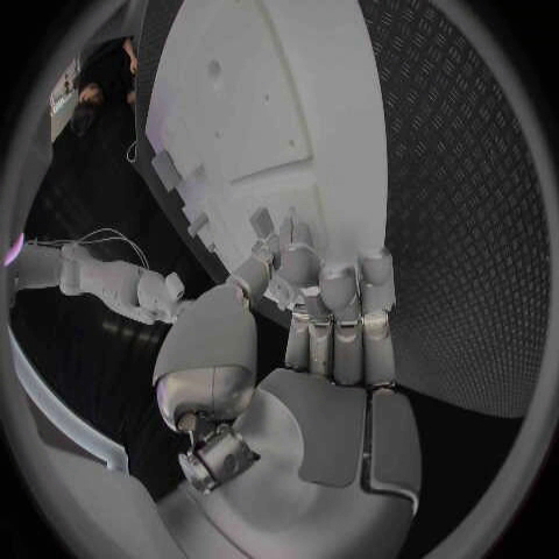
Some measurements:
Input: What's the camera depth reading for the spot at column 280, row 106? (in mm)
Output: around 78 millimetres
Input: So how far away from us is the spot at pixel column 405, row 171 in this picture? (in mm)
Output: around 70 millimetres
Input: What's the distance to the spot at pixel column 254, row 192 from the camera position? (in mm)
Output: around 147 millimetres
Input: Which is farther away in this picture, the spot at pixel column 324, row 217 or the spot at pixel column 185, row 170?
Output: the spot at pixel column 185, row 170
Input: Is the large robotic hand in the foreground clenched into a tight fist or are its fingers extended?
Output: Its fingers are extended rather than clenched into a fist.
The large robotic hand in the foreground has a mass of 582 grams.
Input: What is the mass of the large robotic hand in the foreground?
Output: 582 grams
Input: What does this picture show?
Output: A wide-angle wrist view shows a grey robotic hand reaching toward a large pale panel, with another robotic arm at the left and a dark textured surface at the right.
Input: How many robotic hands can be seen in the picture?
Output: Two robotic hands can be seen.
